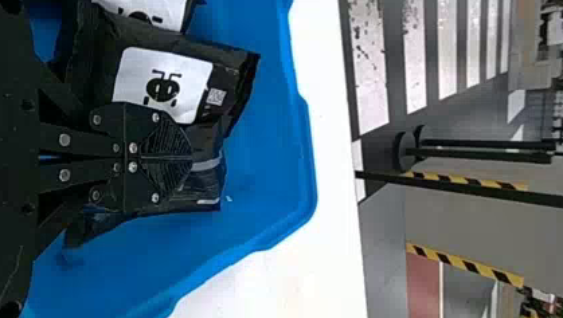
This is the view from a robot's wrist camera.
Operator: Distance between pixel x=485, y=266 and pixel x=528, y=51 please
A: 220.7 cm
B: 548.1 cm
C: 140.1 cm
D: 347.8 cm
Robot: B: 548.1 cm
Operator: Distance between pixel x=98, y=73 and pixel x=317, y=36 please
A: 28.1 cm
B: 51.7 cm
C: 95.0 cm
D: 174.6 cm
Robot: A: 28.1 cm
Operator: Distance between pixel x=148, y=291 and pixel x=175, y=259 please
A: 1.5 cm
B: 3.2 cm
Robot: B: 3.2 cm
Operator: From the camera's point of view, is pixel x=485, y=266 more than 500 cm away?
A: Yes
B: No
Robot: B: No
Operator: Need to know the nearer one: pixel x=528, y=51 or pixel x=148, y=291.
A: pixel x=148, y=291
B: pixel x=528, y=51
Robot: A: pixel x=148, y=291
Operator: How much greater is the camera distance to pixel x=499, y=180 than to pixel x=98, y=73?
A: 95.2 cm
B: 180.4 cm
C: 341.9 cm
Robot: B: 180.4 cm
